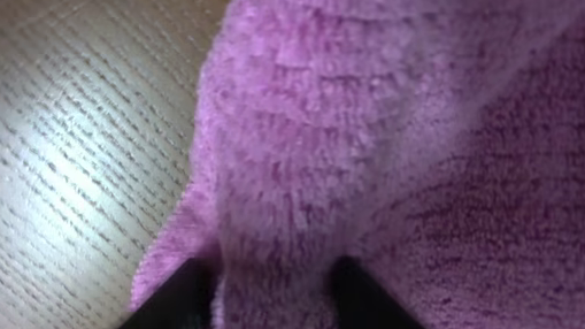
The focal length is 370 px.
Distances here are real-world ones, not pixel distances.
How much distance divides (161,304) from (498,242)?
0.290 ft

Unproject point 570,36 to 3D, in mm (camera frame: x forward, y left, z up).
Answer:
(94, -67, 31)

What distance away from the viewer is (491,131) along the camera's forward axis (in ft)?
0.325

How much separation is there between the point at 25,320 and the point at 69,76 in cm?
8.1

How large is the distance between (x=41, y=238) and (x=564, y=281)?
15.1cm

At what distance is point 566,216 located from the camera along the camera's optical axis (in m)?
0.104

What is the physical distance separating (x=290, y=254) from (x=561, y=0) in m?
0.088

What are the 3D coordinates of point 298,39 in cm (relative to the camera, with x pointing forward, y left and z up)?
(8.5, -0.1, 2.9)

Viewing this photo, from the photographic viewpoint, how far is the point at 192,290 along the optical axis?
7.8 centimetres

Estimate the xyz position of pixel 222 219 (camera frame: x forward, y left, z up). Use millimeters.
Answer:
(93, 18, -14)

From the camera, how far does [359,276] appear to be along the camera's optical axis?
82mm

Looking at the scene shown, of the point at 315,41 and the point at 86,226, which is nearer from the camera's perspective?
the point at 315,41

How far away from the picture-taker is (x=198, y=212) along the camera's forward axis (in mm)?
100

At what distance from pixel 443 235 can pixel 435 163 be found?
2.0cm

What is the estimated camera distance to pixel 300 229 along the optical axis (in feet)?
0.303

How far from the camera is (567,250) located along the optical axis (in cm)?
10.6

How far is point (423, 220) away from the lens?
0.104m

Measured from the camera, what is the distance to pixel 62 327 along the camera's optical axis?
11.8 centimetres

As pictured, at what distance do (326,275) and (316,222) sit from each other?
16 mm

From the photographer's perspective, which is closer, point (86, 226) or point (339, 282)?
point (339, 282)

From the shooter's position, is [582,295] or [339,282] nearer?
[339,282]
